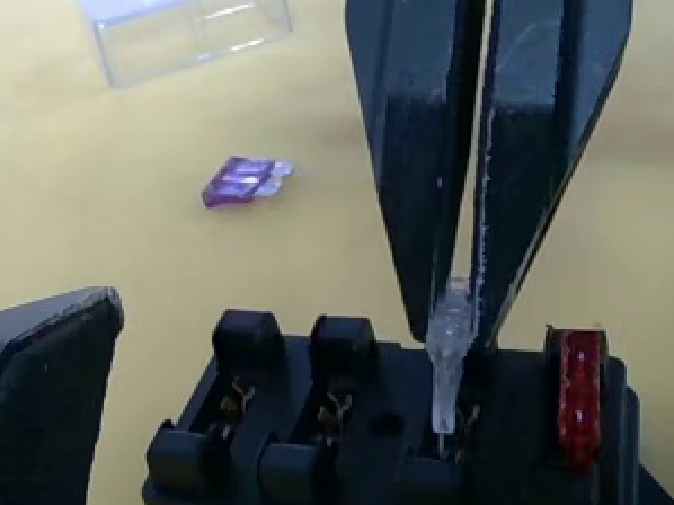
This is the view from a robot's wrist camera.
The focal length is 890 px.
What is the distance between the camera and the tiny grey blade fuse at pixel [454, 364]? Report lengths in inches. Just the number.
4.7

Give the 3D distance separating the tiny grey blade fuse at pixel [454, 364] and pixel [436, 215]. Report lengths in inches. Just the number.
0.8

distance from camera to pixel [71, 494]? Report lengths in inches. Just the number.
3.4

Find the distance between pixel [458, 409] and pixel [449, 102]. Report lengths in inches. Just the number.
1.6

Camera-to-pixel [436, 215] range? Report lengths in inches. Just the number.
4.6

